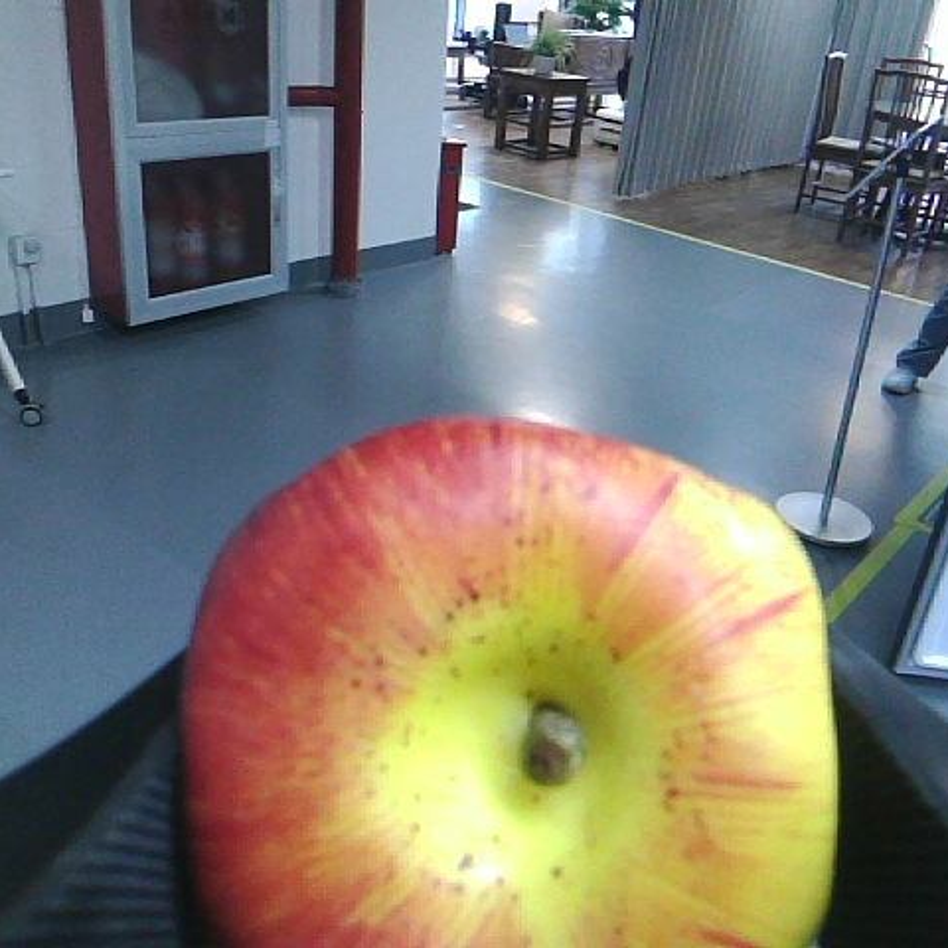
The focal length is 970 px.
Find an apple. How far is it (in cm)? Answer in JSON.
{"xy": [508, 692], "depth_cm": 9.2}
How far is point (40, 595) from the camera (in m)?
2.18
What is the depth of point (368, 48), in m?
3.98
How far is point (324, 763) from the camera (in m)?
0.09
